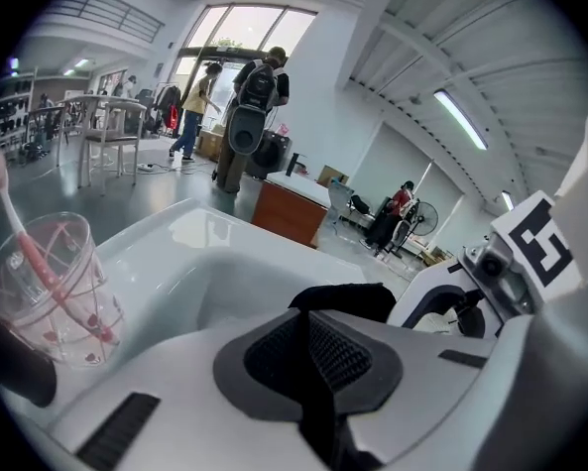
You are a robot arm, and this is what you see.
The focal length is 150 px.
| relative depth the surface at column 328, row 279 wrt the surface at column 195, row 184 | -1.26 m |
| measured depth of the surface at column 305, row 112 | 2.43 m |
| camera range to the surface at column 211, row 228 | 0.24 m |
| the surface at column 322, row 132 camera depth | 2.60 m |
